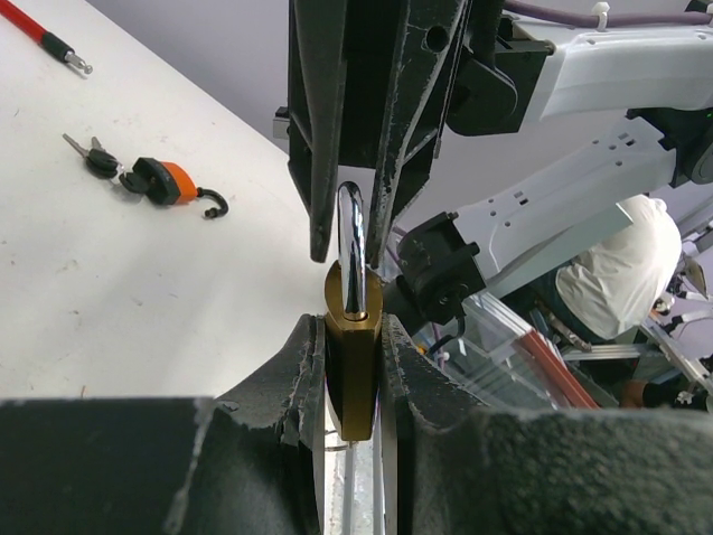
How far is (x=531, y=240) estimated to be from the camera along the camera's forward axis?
0.418 meters

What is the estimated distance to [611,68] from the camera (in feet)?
0.981

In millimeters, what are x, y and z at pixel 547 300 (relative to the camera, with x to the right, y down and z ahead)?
(798, 138, 1821)

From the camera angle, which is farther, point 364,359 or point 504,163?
point 504,163

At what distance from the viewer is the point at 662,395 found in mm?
2517

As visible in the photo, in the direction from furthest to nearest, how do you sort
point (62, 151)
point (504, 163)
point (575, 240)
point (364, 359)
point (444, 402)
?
point (575, 240) > point (504, 163) > point (62, 151) > point (364, 359) > point (444, 402)

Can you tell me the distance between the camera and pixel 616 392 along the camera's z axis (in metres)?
2.874

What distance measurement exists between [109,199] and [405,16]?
30.8 cm

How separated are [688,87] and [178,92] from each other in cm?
53.7

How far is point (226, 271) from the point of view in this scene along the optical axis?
39.9 cm

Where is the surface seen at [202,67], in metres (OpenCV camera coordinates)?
(-0.221, -0.286, 0.626)

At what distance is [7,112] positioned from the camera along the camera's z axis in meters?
0.347

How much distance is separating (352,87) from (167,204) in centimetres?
28.0

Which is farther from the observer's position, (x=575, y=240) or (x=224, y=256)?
(x=575, y=240)

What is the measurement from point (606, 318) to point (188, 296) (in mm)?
1791

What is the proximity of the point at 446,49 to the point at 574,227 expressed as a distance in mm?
698

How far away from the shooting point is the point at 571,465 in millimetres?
31

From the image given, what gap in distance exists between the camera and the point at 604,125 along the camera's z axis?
0.667 metres

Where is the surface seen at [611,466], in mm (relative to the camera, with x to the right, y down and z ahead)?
(18, 14, 31)

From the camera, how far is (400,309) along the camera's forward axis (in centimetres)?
45.6

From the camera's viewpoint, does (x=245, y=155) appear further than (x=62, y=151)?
Yes

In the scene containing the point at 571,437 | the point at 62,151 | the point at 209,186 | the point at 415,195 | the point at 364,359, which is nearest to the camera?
the point at 571,437

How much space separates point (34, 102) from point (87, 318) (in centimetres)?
22.4
